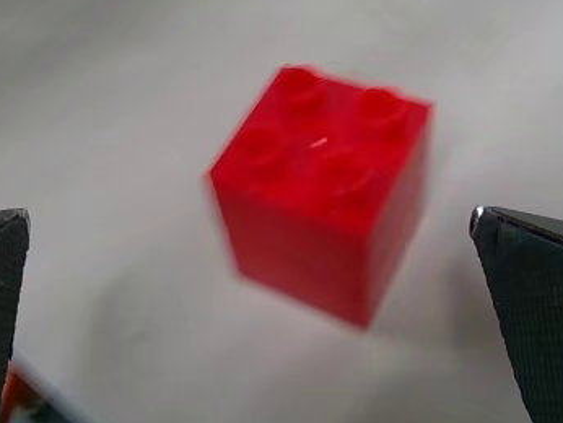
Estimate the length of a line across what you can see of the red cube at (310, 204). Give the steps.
True span ≈ 4.5 cm
Edges: (273, 288), (363, 86)
Span in pixels = √((363 - 273)² + (288 - 86)²) = 221 px
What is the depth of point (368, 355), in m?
0.123
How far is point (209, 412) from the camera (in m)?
0.123
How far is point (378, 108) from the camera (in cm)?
11.8
